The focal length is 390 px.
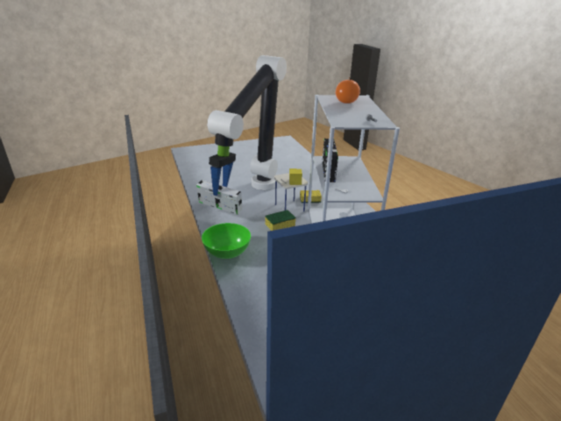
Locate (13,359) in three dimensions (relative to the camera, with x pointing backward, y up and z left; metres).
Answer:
(-1.685, -0.643, 1.156)

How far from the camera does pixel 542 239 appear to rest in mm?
784

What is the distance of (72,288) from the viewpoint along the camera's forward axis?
6.796 feet

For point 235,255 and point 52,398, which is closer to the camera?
point 235,255

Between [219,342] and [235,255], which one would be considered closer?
[235,255]

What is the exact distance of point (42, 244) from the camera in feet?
7.91

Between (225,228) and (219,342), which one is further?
(219,342)

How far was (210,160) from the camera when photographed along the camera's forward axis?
1382mm

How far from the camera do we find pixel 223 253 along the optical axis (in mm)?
1249

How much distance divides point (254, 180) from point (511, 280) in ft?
3.77

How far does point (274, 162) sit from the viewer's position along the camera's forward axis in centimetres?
172.3

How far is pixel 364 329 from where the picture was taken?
2.353 ft

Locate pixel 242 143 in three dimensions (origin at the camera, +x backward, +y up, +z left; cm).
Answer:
(-224.5, 38.7, 22.0)

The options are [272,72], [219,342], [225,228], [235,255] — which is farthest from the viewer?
[219,342]

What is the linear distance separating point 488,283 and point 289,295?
0.45 metres

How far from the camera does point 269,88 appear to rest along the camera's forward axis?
157.7 centimetres

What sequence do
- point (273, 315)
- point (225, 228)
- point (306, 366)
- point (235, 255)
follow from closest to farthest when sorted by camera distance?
point (273, 315), point (306, 366), point (235, 255), point (225, 228)

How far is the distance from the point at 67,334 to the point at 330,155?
152.2 cm

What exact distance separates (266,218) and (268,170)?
0.981ft

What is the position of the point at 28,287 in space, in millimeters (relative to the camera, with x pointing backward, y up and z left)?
(-2075, -409, 1344)

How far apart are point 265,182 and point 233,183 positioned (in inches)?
6.34

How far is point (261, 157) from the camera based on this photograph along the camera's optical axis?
1695 mm

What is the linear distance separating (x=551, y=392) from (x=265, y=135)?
5.243ft
